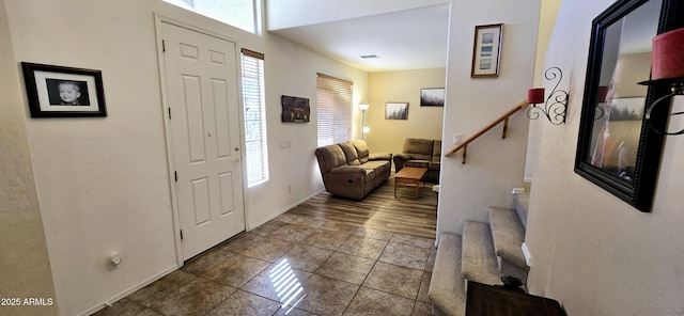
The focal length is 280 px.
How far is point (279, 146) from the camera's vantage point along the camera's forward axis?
4047mm

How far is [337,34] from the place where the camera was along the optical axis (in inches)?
149

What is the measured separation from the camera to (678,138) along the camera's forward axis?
0.66m

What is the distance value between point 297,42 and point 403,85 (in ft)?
11.5

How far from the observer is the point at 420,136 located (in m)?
6.93

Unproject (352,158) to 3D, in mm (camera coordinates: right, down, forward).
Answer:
(205, 11, 5680)

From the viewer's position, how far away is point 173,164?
8.58 ft

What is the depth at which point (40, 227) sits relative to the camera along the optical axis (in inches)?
55.0

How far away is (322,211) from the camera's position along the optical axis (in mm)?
4297

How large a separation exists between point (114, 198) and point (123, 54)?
1.11 m

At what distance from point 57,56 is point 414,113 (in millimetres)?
6268

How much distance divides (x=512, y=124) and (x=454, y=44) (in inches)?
38.1

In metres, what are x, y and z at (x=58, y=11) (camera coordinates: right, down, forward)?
(-1.83, -0.95, 1.82)

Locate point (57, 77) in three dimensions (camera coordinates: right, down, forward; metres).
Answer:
(-1.87, -0.53, 1.85)

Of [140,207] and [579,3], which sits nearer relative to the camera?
[579,3]

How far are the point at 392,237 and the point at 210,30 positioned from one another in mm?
3026

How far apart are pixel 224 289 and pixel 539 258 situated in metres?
2.32

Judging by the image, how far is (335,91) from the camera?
5590 mm

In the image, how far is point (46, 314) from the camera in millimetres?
1412

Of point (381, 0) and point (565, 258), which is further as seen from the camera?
point (381, 0)

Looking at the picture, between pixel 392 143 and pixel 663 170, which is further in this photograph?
pixel 392 143

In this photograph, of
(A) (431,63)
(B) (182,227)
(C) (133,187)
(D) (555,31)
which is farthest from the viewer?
(A) (431,63)

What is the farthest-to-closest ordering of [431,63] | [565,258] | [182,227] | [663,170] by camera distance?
[431,63] > [182,227] > [565,258] > [663,170]
